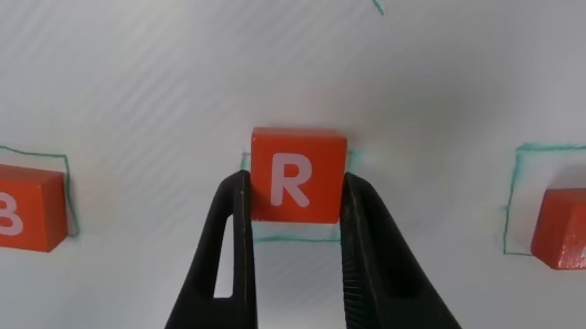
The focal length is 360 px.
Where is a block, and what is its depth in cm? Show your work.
Pixel: (16, 205)
Edge pixels: (10, 246), (19, 168)
Size in the image = sqrt((19 - 10)**2 + (246 - 168)**2) = 79 px
Real size ~ 3.1 cm
Depth = focal length * real size / size in the image = 360 * 3.1 / 79 = 14.1 cm
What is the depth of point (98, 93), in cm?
13.2
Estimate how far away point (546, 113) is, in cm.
13.2
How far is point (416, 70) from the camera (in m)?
0.13
